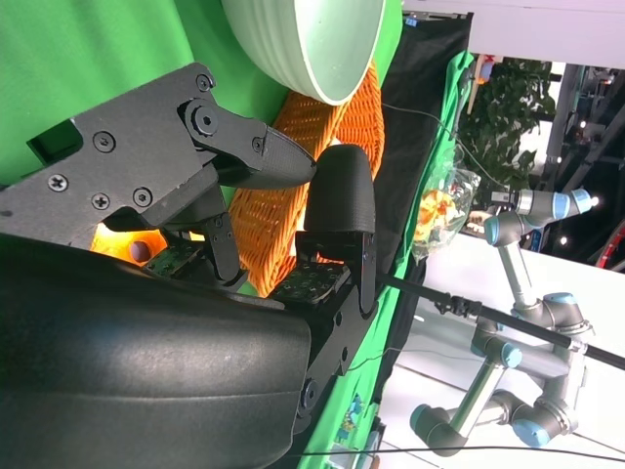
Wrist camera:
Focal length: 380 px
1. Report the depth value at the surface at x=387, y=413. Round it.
6 feet
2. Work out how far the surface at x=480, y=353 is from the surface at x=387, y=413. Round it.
2 feet
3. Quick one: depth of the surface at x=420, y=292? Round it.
3 feet
